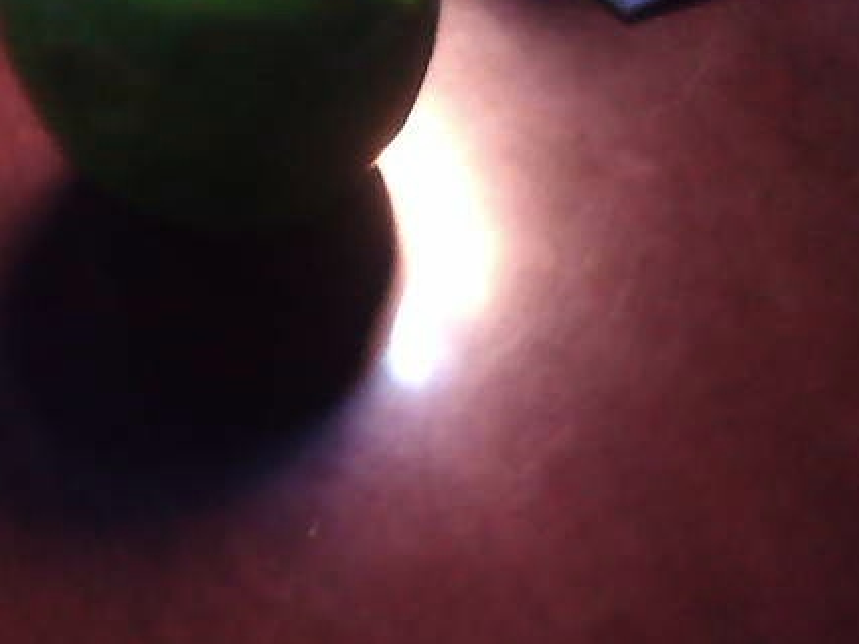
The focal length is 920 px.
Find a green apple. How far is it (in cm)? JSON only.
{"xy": [221, 98], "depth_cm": 14.2}
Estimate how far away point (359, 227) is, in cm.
19.7
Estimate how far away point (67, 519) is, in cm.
16.2
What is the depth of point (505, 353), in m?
0.186
